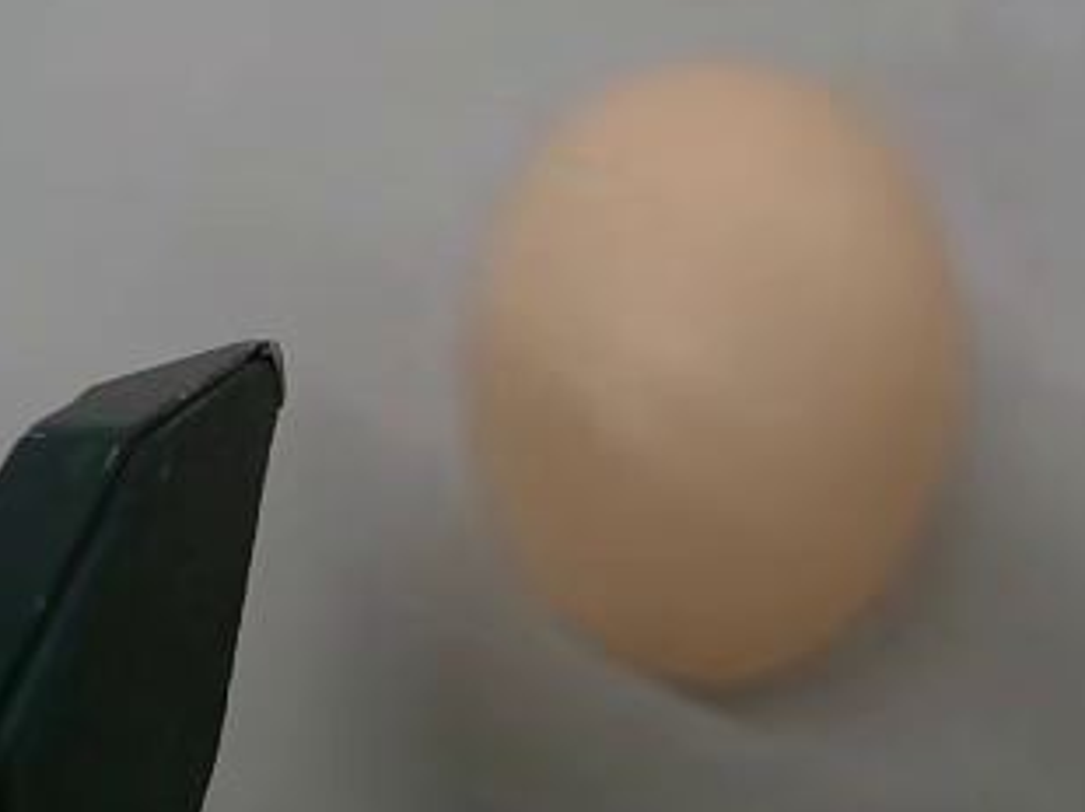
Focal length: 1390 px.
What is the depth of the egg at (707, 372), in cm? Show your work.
Real span: about 4.2 cm
Edge pixels: (474, 318), (961, 432)
Apparent span = sqrt((961 - 474)^2 + (432 - 318)^2) = 500 px
Depth = focal length * real span / apparent span = 1390 * 4.2 / 500 = 11.7 cm
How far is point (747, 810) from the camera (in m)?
0.108
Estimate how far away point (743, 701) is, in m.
0.110
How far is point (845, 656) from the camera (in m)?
0.111
